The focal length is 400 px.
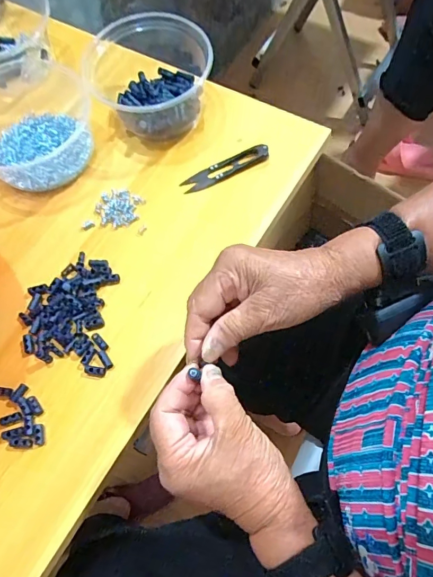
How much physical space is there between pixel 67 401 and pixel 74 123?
1.062 ft

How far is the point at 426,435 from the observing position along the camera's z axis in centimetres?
19.3

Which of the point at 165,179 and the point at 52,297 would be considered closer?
the point at 52,297

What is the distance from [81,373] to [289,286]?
22.5cm

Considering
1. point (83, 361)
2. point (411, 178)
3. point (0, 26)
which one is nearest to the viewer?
point (83, 361)

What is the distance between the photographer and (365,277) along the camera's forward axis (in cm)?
28.9

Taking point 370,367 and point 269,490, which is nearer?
point 269,490

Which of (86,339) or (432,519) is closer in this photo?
(432,519)

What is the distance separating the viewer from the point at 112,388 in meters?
0.38

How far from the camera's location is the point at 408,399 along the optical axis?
0.23 m

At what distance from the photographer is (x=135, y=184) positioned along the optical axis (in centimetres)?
48.8

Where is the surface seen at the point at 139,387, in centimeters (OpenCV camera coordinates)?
(-7.1, 9.6, 37.4)

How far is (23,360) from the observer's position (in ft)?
1.33

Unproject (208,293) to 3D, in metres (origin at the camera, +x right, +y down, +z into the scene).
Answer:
(-0.005, 0.007, 0.296)

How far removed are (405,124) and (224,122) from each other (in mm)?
535

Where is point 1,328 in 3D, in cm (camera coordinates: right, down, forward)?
(-20.9, 4.6, 42.4)

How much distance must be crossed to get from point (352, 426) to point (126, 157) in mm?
392

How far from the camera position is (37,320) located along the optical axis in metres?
0.42

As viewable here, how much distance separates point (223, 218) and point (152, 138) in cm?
13.3

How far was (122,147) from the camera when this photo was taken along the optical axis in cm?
51.7

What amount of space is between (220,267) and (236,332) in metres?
0.05

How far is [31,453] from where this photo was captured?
361 mm

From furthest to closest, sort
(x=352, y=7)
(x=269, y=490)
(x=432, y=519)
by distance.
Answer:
1. (x=352, y=7)
2. (x=269, y=490)
3. (x=432, y=519)
